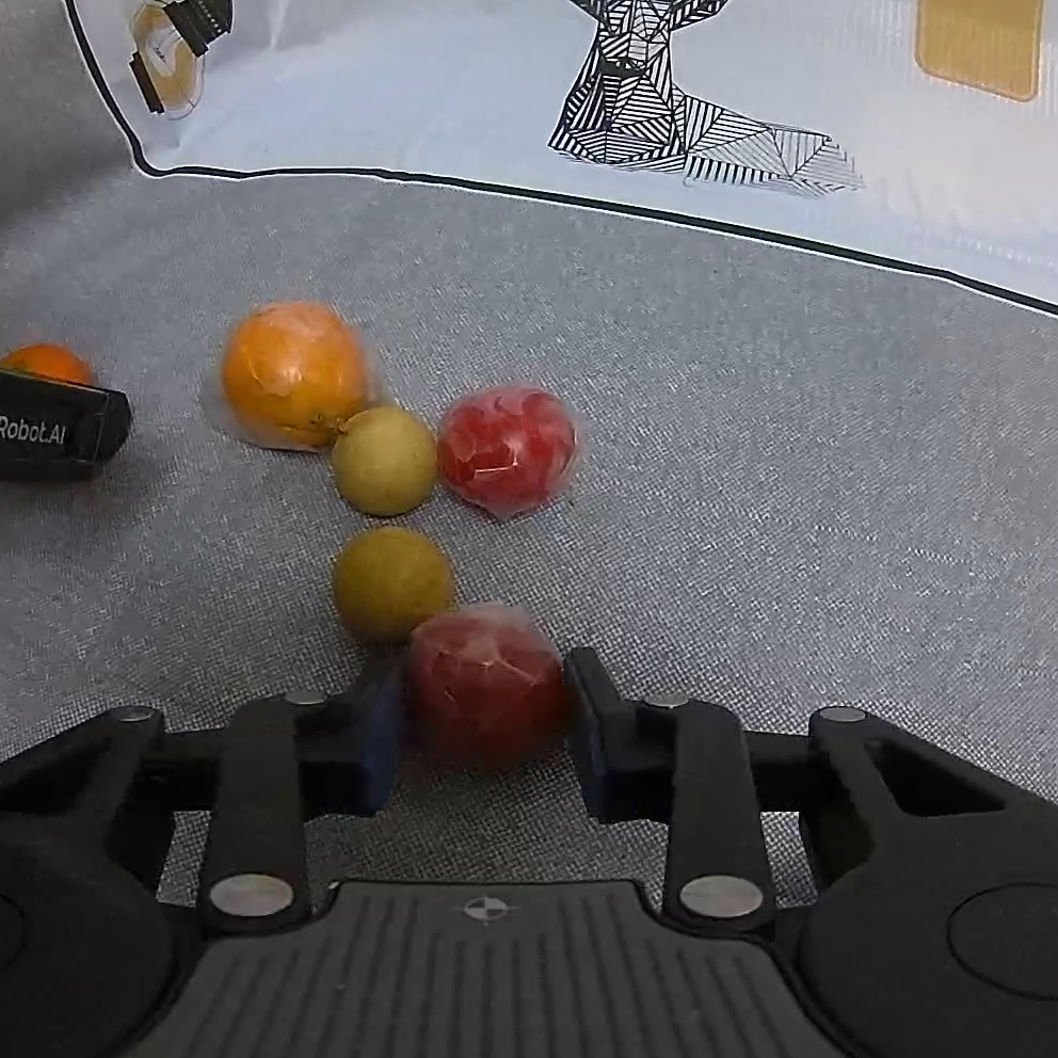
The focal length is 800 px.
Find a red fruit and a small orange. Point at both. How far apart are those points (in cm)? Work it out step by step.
Red fruit: pixel (505, 443), depth ≈ 18.3 cm
Small orange: pixel (297, 375), depth ≈ 19.2 cm
Gap across the image ≈ 5.4 cm
Depth gap = 19.2 − 18.3 = 0.9 cm
Distance = √(gap across the image² + depth gap²) = √(5.4² + 0.9²) = 5.5 cm
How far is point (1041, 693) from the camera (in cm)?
15.2
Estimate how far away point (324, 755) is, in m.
0.091
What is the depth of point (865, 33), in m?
0.281
